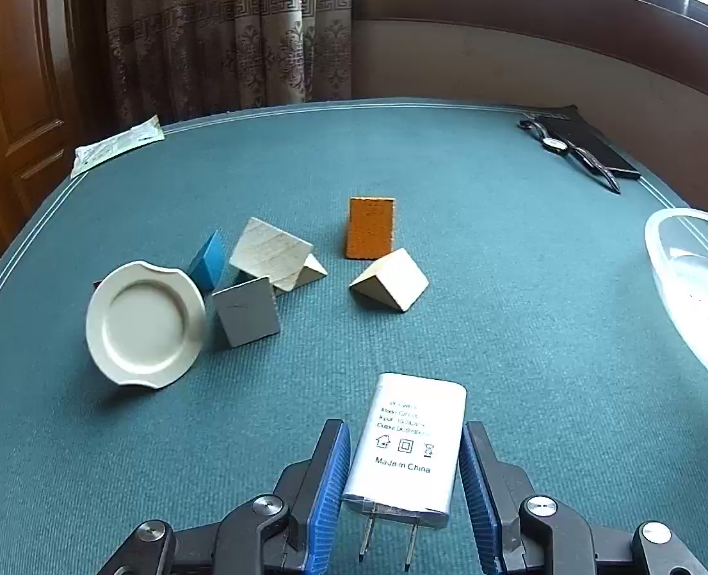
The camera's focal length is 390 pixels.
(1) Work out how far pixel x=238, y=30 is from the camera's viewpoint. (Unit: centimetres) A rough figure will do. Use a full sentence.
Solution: The distance from the camera to pixel x=238, y=30 is 63 cm.
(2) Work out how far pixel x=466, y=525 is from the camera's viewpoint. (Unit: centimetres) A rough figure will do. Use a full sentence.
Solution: The distance from the camera to pixel x=466, y=525 is 13 cm.
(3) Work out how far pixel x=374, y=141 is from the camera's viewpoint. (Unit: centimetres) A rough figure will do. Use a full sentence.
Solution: The distance from the camera to pixel x=374, y=141 is 40 cm.
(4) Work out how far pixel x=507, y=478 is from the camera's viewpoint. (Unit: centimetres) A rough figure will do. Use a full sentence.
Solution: The distance from the camera to pixel x=507, y=478 is 8 cm.
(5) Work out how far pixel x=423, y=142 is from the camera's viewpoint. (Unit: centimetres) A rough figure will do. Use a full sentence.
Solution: The distance from the camera to pixel x=423, y=142 is 40 cm.
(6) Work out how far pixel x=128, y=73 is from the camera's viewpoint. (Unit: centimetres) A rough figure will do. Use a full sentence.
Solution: The distance from the camera to pixel x=128, y=73 is 72 cm.
